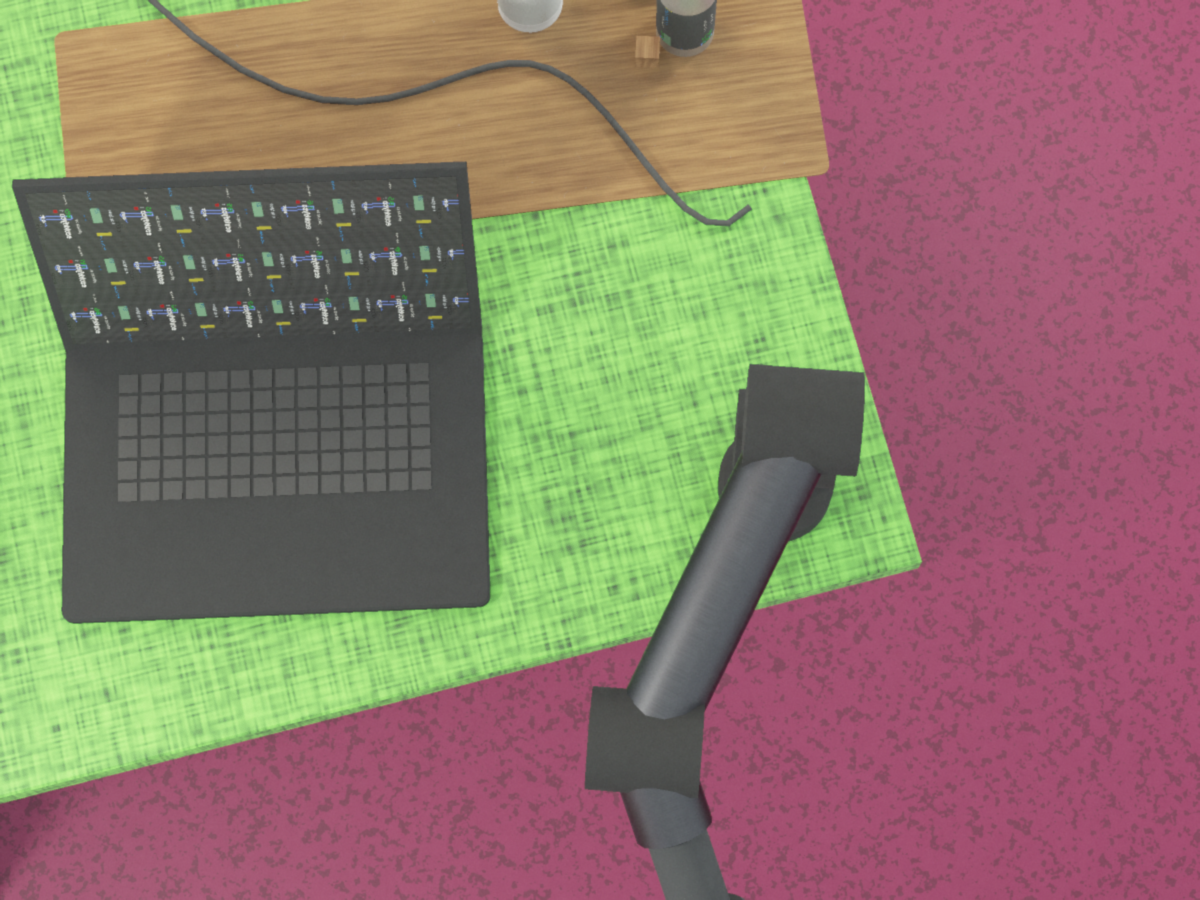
delta depth the spot at pixel column 973, row 740 vs the laptop @ column 267, row 390 (feet)?
1.9 ft
The spot at pixel column 812, row 438 vs the spot at pixel column 421, row 346: is the first one farther from the camera?
No
Straight-line distance, the laptop @ column 267, row 390 to the block @ column 647, row 51 (feet)?
1.5 ft
